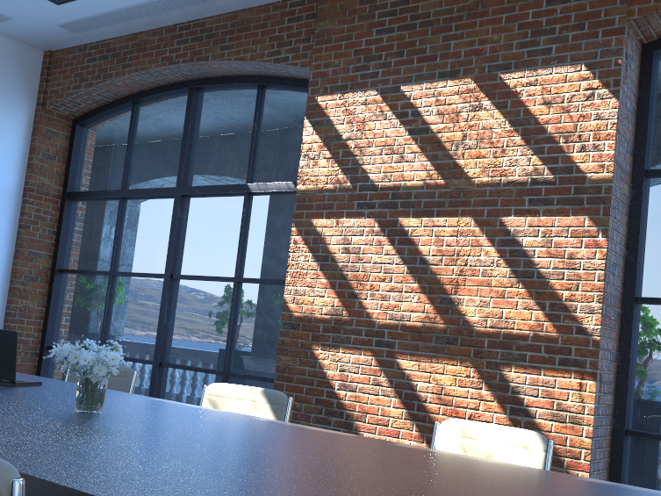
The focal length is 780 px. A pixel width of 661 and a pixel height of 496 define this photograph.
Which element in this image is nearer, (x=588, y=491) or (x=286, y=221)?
(x=588, y=491)

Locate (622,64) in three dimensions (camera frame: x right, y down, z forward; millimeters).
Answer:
(1782, -1116, 4768)

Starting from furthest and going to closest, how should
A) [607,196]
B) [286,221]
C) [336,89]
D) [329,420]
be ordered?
[286,221]
[336,89]
[329,420]
[607,196]

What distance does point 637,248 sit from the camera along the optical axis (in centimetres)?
489

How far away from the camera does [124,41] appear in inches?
304

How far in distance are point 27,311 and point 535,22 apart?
19.3ft

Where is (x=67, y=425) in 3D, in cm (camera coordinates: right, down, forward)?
(-91, 62, 269)

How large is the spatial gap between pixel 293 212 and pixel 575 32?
276 cm

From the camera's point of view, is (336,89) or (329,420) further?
(336,89)

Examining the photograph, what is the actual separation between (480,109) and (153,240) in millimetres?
3772

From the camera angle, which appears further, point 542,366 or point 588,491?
point 542,366

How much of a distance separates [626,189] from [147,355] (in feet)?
15.3

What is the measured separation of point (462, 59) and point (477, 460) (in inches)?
129

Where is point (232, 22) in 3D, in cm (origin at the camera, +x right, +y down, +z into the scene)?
(-86, -196, 688)

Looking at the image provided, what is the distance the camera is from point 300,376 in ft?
18.9

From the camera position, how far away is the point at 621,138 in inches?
189

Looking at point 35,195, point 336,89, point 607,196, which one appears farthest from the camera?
point 35,195

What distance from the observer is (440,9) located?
5595 mm

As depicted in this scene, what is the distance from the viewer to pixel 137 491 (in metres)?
1.72

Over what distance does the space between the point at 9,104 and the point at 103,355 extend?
5943mm

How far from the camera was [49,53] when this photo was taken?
27.6 ft

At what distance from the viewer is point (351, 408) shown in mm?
5451

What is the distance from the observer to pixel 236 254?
7.01 meters
